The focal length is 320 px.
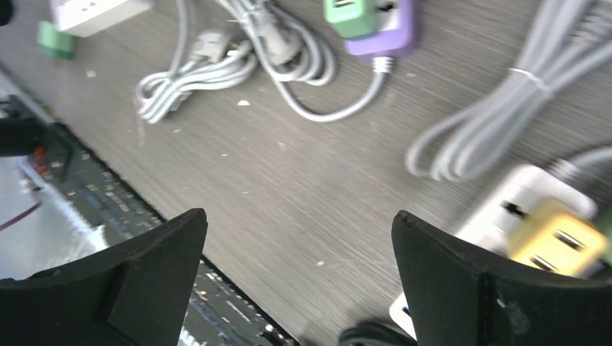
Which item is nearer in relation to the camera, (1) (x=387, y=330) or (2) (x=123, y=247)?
(2) (x=123, y=247)

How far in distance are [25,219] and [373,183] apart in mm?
677

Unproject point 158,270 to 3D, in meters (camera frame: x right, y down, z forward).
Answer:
(-0.047, 0.031, 0.101)

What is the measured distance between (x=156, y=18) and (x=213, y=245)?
28.2 cm

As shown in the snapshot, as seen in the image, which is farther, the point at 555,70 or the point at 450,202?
the point at 450,202

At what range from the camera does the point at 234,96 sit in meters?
0.344

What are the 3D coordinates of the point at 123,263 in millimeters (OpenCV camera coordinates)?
(-48, 24, 83)

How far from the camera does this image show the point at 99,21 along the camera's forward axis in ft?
1.337

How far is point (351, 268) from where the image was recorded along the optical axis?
306 millimetres

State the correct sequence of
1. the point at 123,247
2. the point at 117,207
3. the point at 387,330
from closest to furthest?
the point at 123,247 < the point at 387,330 < the point at 117,207

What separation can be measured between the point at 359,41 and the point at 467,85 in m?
0.088

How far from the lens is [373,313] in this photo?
30.1 centimetres

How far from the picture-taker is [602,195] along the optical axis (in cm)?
21.4

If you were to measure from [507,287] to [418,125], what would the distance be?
0.214 m

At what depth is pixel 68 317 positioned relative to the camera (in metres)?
0.063

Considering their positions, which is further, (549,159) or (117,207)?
(117,207)

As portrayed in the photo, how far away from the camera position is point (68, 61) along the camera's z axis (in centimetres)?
47.8

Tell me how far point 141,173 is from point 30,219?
0.347 meters

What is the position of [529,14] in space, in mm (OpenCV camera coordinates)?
(154, -109, 221)

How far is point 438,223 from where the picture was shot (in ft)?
0.868

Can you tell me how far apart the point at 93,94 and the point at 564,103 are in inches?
21.48

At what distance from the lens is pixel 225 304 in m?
0.388

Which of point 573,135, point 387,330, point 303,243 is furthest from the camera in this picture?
point 303,243
